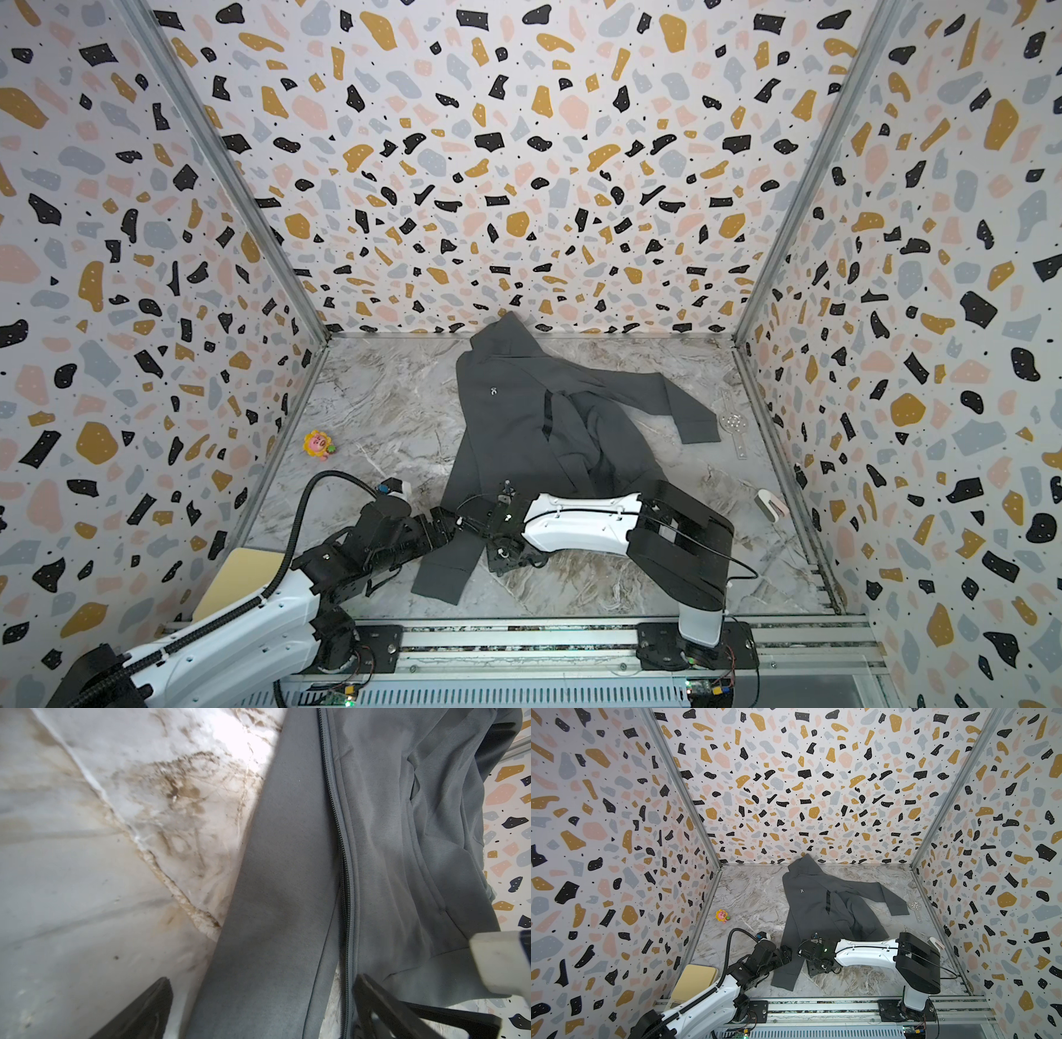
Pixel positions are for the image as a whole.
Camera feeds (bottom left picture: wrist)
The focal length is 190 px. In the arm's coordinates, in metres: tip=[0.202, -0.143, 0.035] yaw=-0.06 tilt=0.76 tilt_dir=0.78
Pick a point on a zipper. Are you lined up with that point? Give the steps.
Zipper: pixel (344, 868)
Where the gripper would land if lowered straight down: (238, 973)
Offset right in the image: about 0.093 m
Offset up in the image: about 0.067 m
Image right, in the arm's axes = (cos(yaw), sin(yaw)) = (cos(-0.06), sin(-0.06)) = (0.998, -0.060)
Image up, in the arm's axes = (-sin(yaw), cos(yaw)) = (0.060, 0.998)
Move = offset right * image right + offset up * image up = 0.093 * (0.998, -0.060) + 0.067 * (0.060, 0.998) = (0.097, 0.061) m
Goal = tip + move = (0.202, -0.143) + (0.097, 0.061) = (0.299, -0.082) m
Length of the move = sqrt(0.097^2 + 0.061^2) = 0.115 m
Lined up (within 0.02 m)? 0.115 >= 0.02, so no
